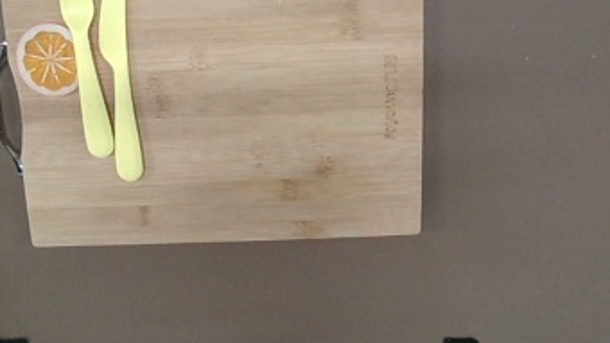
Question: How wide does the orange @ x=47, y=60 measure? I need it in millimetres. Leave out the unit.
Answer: 46

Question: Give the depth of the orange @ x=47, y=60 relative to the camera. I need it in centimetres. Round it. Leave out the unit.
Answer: 54

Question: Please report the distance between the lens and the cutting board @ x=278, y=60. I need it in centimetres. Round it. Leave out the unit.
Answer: 55

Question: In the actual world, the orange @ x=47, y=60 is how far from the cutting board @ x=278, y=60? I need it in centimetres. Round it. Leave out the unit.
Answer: 18

